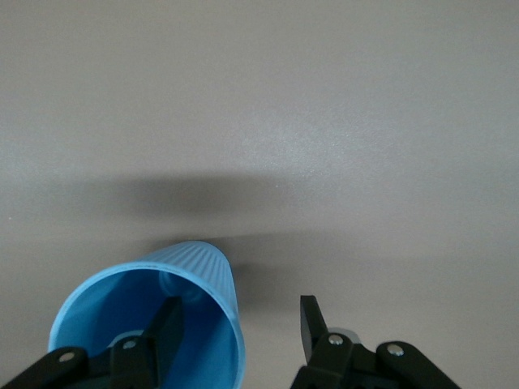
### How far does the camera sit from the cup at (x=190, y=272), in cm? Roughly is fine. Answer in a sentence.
The z-distance from the camera to the cup at (x=190, y=272) is 14 centimetres.

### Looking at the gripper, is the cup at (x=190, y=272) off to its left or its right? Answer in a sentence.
Relative to the end effector, the cup at (x=190, y=272) falls on the left.

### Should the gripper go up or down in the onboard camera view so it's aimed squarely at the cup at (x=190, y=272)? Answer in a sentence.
In the wrist camera image, pointing straight at the cup at (x=190, y=272) requires the gripper to move up.

